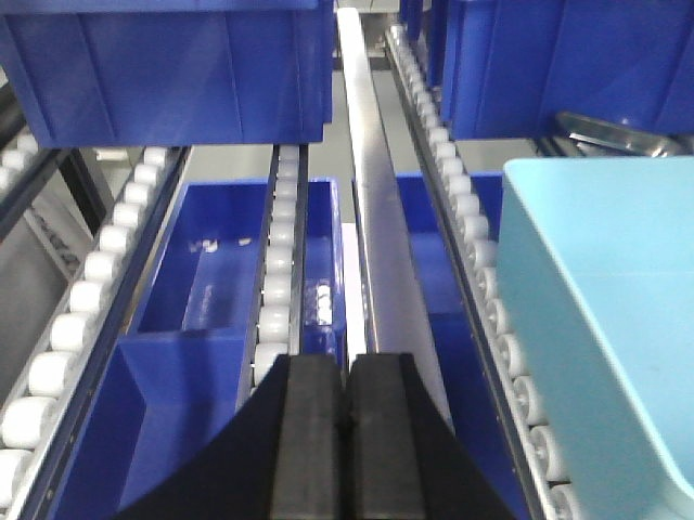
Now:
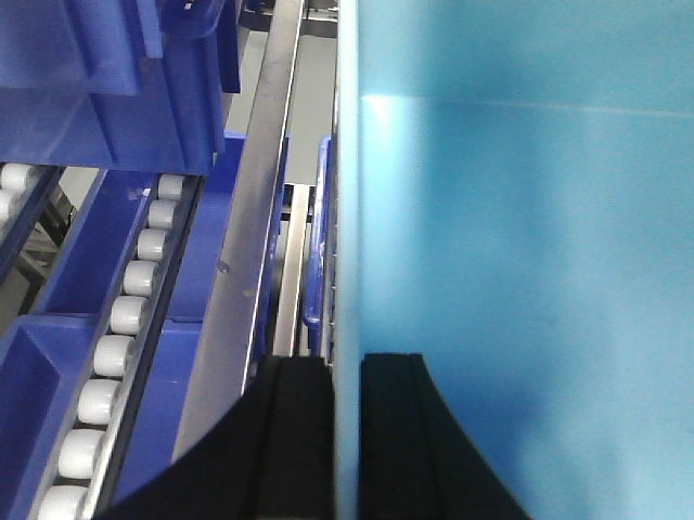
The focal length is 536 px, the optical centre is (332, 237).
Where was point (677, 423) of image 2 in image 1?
out of view
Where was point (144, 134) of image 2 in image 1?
[270, 102]
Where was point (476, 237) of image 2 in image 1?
out of view
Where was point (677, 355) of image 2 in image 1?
out of view
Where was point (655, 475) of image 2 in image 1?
out of view
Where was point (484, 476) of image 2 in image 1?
on the gripper
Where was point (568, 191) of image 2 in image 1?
out of view
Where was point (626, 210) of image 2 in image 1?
out of view
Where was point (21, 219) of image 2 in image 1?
[163, 187]
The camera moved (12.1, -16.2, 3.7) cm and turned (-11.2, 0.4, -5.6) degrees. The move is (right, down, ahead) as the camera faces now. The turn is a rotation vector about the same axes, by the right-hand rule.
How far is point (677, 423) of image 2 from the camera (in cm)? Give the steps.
Same point in image 1: out of view, so can't triangulate
Depth ≈ 19.8 cm
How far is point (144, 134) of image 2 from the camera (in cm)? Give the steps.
Same point in image 1: (270, 102)
Lens distortion: small
With the camera's turn undone = (270, 102) rotated by (11.2, -0.4, 5.6) degrees = (281, -23)
Disparity in y = -23 - 134 = -157 px
Pixels from centre = -23 - 237 = -260 px
Depth = (focal length · move down - pixels from centre · move ahead) / disparity = (536 · (-16.2) - (-260) · 3.7) / (-157) = (-8683.2 - (-962)) / (-157) = -7721.2 / (-157) = 49.2 cm
